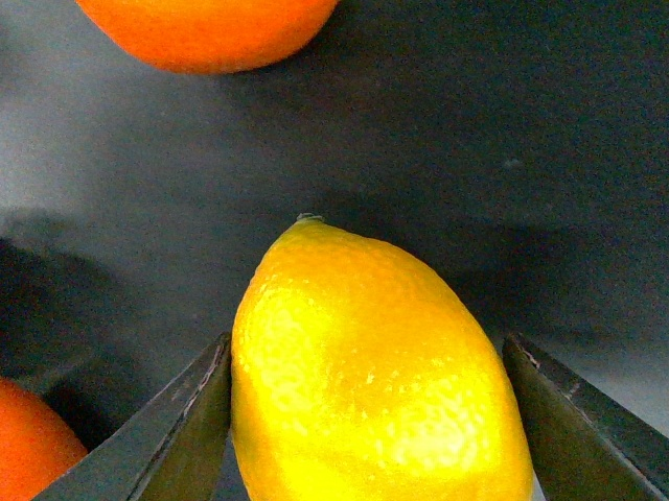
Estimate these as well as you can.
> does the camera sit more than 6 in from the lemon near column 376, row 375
No
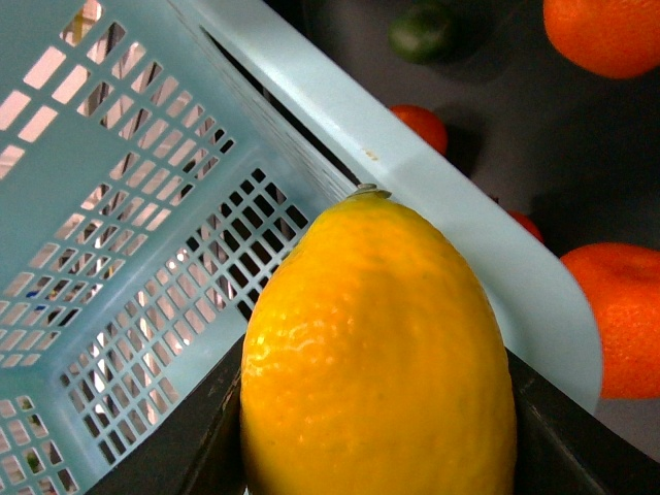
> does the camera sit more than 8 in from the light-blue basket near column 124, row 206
Yes
